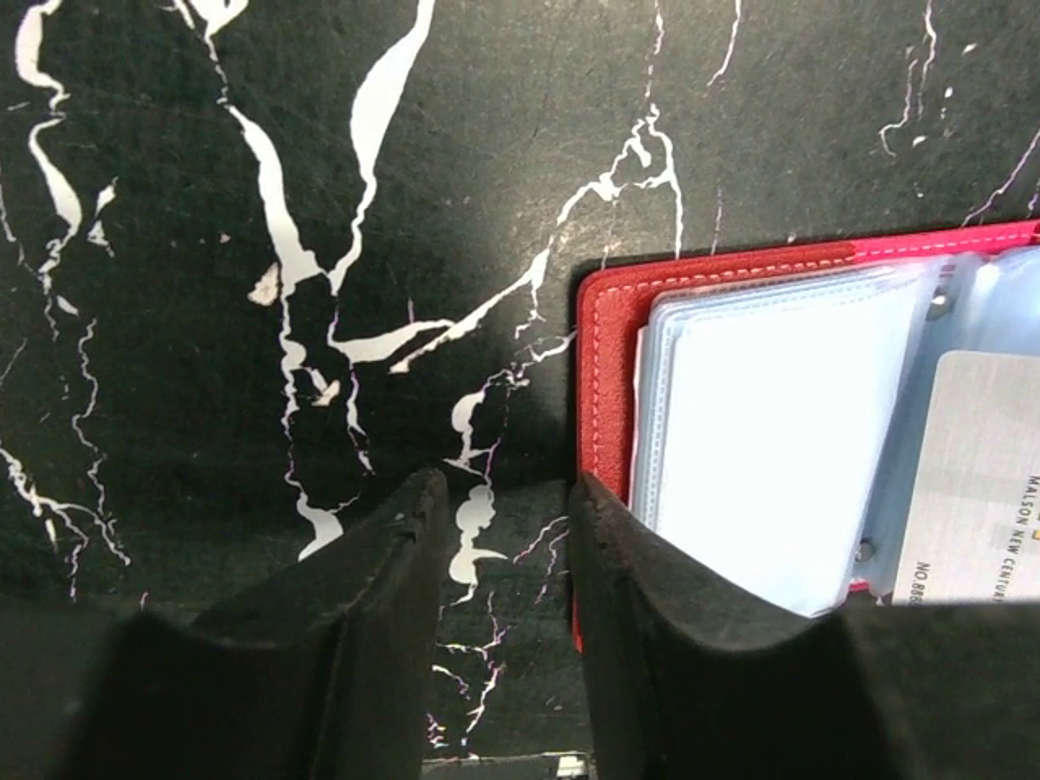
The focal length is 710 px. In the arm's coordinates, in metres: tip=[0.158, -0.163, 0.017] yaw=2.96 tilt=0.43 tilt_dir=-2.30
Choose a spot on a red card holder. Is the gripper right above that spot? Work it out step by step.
Red card holder: at (616, 296)
Where the gripper would land: (500, 471)
Error right in the image ≈ 0.022 m
Error up in the image ≈ 0.039 m
Image right, in the arm's axes = (cos(yaw), sin(yaw)) = (cos(2.96), sin(2.96)) = (-0.984, 0.181)
Image up, in the arm's axes = (-sin(yaw), cos(yaw)) = (-0.181, -0.984)
Move = error right × image right + error up × image up = 0.022 × (-0.984, 0.181) + 0.039 × (-0.181, -0.984) = (-0.029, -0.034) m
Target = tip + move = (0.158, -0.163) + (-0.029, -0.034) = (0.129, -0.197) m
Length of the move = √((-0.029)² + (-0.034)²) = 0.045 m
Lined up (within 0.02 m)? 0.045 ≥ 0.02, so no
